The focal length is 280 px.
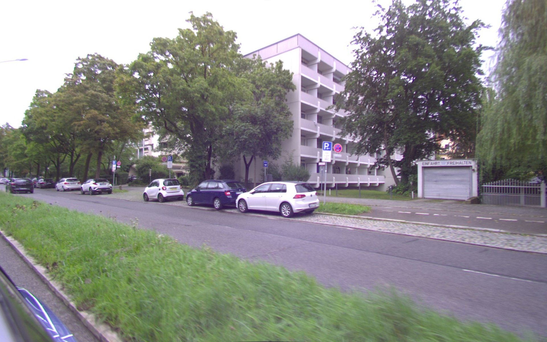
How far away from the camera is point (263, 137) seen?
1722cm

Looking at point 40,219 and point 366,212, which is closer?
point 40,219

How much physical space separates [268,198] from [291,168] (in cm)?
1445

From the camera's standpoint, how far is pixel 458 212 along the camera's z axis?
466 inches

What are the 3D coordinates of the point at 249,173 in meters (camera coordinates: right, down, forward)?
(-2.16, 0.35, 31.87)

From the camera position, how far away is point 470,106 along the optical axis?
20.6 meters

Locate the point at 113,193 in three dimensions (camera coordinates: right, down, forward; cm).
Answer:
(-1597, 231, 2907)

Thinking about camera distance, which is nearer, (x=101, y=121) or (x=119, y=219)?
(x=119, y=219)

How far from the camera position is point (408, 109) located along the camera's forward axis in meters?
20.1

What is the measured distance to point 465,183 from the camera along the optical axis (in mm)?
18902

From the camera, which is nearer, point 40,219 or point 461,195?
point 40,219

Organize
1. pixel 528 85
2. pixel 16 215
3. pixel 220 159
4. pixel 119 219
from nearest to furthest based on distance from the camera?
pixel 16 215
pixel 119 219
pixel 528 85
pixel 220 159

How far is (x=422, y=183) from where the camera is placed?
20403 millimetres

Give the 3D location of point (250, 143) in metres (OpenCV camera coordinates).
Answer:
(-0.99, -1.37, 15.26)

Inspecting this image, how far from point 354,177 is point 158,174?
90.6 feet

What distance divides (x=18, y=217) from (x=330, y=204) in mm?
11597

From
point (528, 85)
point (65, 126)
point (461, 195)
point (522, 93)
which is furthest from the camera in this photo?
point (65, 126)

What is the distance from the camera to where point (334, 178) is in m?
32.6

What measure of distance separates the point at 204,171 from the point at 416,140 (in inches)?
600

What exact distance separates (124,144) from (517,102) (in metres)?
45.9

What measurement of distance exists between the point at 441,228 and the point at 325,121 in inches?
1011

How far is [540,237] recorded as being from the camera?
25.1 feet

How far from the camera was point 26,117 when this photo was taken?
4536 centimetres
